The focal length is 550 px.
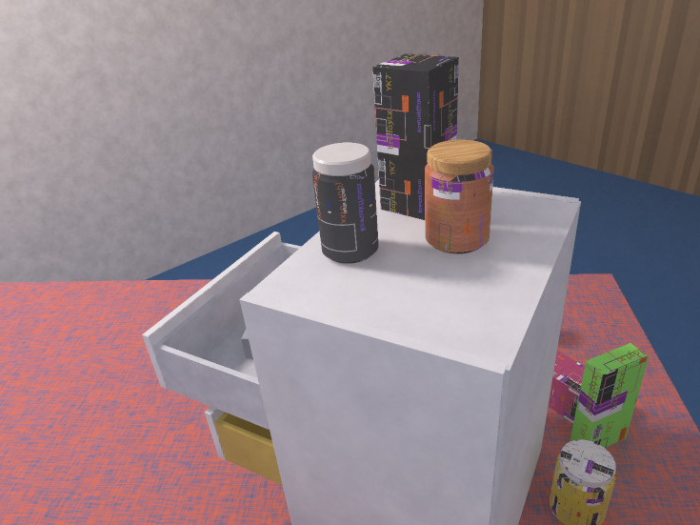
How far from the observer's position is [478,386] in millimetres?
462

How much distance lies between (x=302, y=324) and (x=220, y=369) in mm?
215

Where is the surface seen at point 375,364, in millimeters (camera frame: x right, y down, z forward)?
(24, 96, 511)

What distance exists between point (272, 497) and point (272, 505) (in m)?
0.014

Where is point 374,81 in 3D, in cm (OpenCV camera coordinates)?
(2.8, -20.6, 62.7)

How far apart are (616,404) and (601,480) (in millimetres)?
166

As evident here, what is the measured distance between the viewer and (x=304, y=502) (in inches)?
28.22

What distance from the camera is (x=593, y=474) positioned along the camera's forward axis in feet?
2.478

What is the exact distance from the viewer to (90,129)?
262.0cm

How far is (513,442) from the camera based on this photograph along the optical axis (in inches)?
22.37

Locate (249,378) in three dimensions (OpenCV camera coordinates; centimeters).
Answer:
(-12.5, 14.4, 67.8)

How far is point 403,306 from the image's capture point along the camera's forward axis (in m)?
0.532

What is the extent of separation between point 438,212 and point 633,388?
0.527 metres

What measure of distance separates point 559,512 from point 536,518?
0.127ft

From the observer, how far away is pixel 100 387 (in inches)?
45.76

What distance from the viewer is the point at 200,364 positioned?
2.333 ft

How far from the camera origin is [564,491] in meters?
0.784

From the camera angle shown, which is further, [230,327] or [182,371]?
[230,327]

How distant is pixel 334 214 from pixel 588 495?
54.8 cm
